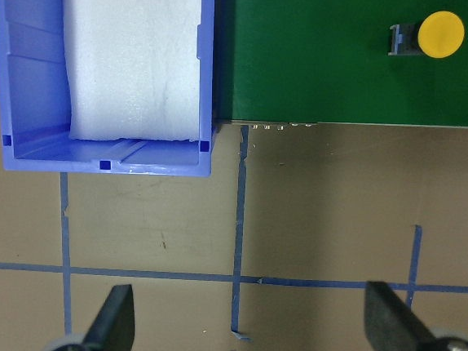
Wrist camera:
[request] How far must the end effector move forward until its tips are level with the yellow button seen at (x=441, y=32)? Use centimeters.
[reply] 18.7 cm.
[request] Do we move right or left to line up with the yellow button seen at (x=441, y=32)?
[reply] Right.
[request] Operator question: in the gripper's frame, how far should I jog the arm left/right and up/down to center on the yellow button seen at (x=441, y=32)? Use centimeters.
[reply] Right: 18.2 cm, then up: 14.6 cm.
